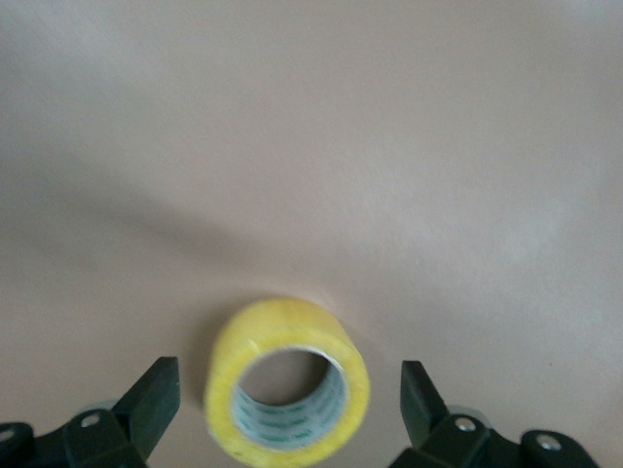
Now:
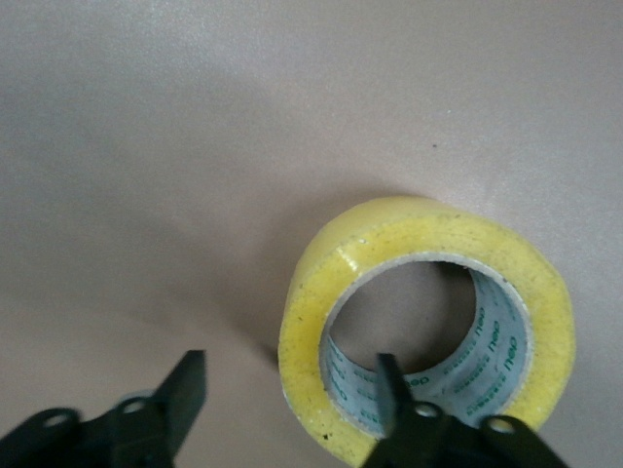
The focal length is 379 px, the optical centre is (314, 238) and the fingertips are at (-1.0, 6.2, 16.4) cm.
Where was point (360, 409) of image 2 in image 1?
[260, 433]
